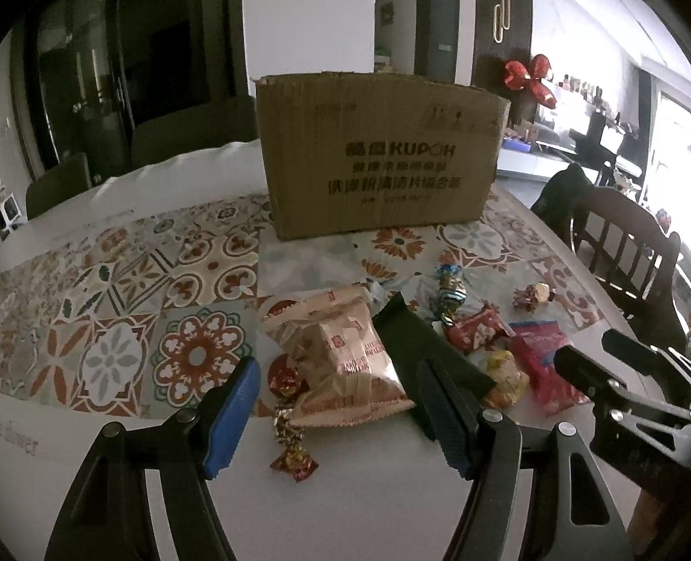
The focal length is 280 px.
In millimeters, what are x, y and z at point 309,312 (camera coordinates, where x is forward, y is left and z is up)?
(160, 21, -18)

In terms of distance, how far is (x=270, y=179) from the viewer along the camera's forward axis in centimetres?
21.7

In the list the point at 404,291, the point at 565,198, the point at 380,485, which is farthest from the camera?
the point at 565,198

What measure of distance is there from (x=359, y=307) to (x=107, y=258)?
33.0cm

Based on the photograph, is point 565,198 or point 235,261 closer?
point 235,261

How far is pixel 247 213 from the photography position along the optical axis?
0.311 metres

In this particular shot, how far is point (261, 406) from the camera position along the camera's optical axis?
153mm

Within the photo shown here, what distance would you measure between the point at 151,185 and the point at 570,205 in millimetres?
760

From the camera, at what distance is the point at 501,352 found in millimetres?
165

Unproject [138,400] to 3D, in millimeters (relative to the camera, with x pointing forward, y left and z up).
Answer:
(144, 147, -84)

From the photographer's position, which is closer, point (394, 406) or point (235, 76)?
point (394, 406)

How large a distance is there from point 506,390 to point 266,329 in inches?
5.94

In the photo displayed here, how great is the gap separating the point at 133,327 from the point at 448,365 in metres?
0.249

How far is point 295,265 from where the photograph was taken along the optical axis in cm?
24.4

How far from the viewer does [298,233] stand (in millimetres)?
262

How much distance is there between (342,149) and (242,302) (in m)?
0.148

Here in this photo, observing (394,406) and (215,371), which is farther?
(215,371)

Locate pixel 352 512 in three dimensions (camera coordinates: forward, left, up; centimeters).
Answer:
(10.9, -0.4, -12.1)

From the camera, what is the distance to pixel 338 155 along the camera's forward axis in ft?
0.696

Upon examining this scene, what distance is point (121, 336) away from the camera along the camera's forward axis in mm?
181

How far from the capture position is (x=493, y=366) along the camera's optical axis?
15.6 cm

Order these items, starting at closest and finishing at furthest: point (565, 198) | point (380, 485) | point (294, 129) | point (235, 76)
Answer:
1. point (380, 485)
2. point (294, 129)
3. point (565, 198)
4. point (235, 76)

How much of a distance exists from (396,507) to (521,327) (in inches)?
6.10
